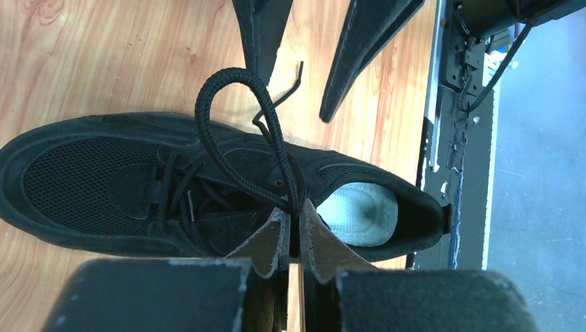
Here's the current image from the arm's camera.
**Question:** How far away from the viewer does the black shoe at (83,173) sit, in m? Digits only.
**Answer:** 0.155

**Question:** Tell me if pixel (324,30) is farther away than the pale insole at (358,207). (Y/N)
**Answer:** Y

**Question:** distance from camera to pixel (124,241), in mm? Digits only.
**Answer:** 166

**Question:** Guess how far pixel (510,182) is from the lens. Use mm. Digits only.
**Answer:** 420

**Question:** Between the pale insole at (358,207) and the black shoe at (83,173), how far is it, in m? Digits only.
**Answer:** 0.188

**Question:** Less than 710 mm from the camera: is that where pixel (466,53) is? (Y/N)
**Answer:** Y

